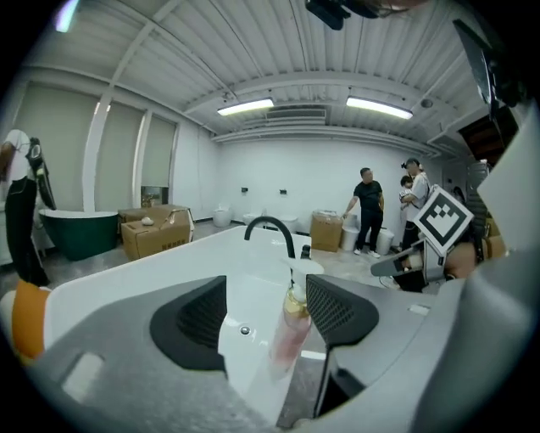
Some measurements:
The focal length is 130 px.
[request] Which is closer to where the photo was taken from, pixel column 322, row 199 or pixel column 293, row 109?
[reply] Pixel column 293, row 109
[request] what is distance of pixel column 256, row 228 to the camera
Report lengths in centimetres.
[reply] 134cm
[request] As seen in the photo, which lies farther from the camera: pixel column 329, row 230 or pixel column 236, row 268?
[reply] Pixel column 329, row 230
